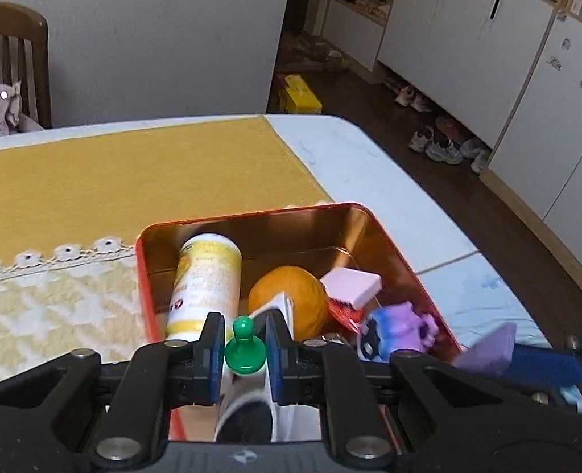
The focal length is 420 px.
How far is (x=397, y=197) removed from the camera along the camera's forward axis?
18.85 inches

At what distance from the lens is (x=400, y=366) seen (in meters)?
0.094

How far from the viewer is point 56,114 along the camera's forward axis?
1.029m

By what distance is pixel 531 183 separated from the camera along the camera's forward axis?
1.785m

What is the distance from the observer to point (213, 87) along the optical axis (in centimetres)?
124.1

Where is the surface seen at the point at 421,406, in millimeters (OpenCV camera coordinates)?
(26, 33, 76)

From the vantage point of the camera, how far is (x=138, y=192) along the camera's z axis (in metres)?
0.385

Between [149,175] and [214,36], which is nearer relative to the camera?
[149,175]

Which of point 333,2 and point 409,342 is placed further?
point 333,2

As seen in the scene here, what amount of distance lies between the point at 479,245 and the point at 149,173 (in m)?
1.588

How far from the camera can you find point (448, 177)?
1.998 meters

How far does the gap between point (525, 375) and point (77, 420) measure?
16.0cm

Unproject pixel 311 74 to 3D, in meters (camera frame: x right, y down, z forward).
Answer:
(0.142, -0.999, 2.507)

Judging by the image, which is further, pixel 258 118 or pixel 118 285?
pixel 258 118

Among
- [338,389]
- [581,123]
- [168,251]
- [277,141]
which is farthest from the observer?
[581,123]

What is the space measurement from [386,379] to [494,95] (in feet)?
7.002

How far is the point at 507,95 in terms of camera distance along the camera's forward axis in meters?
1.783

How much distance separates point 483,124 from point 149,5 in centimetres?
167.5

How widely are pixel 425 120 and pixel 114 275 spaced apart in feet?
7.707

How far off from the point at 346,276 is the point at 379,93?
8.020 feet

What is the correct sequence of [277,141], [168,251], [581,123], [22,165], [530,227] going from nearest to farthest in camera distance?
[168,251]
[22,165]
[277,141]
[581,123]
[530,227]

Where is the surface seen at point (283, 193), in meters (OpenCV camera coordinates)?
(-0.007, -0.043, 0.433)

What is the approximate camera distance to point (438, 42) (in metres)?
2.043
